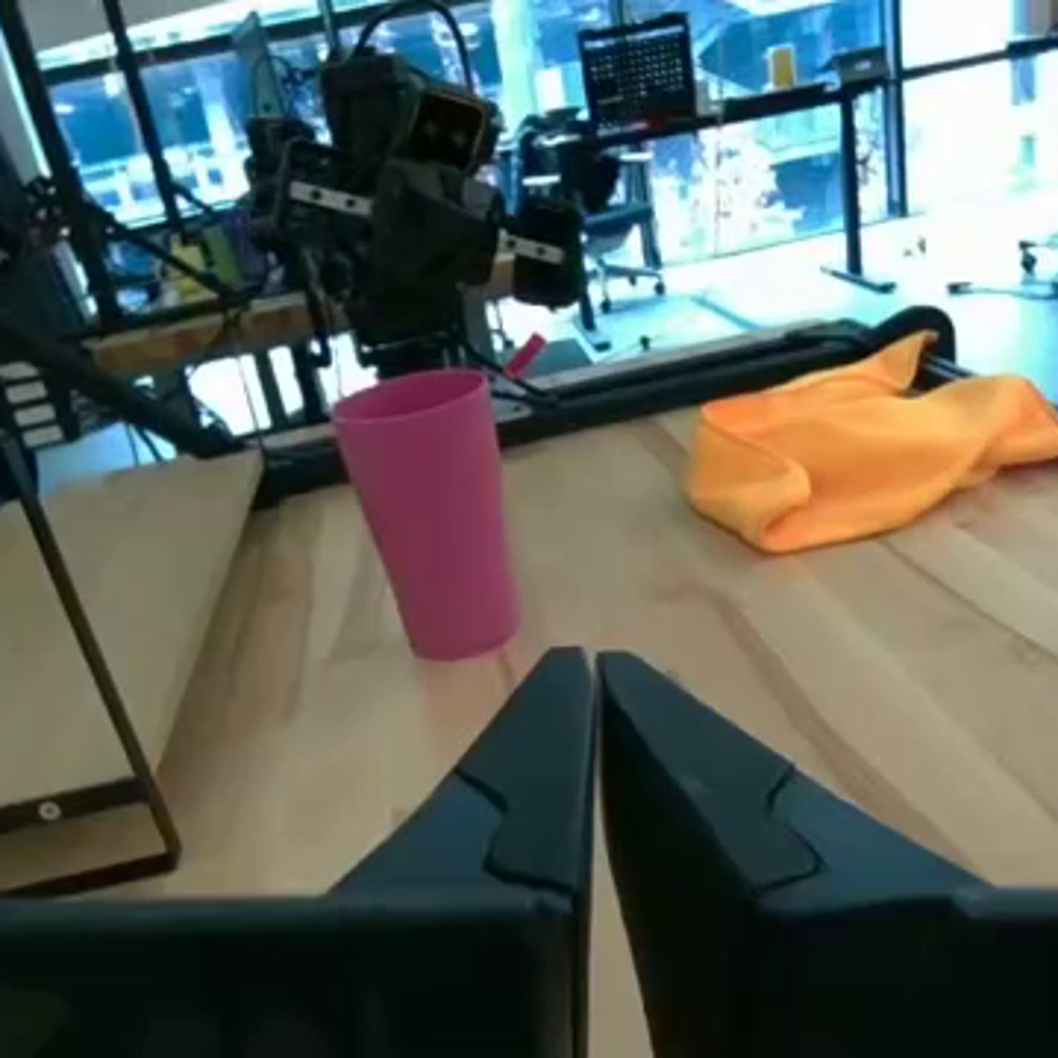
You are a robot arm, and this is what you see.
[request] where is the cup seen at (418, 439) relative to the camera? answer as x, y, z in inches, using x right, y down, z forward.
[reply] -1.8, -1.6, 16.8
